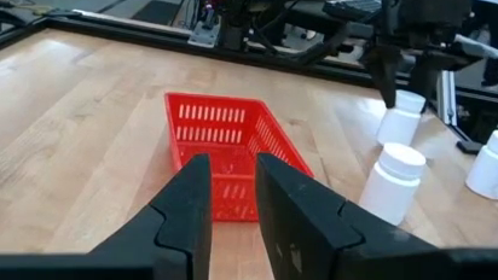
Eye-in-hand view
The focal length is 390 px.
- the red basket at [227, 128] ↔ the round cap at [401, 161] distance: 17.2 cm
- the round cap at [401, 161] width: 3.7 cm
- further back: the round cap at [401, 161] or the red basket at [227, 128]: the red basket
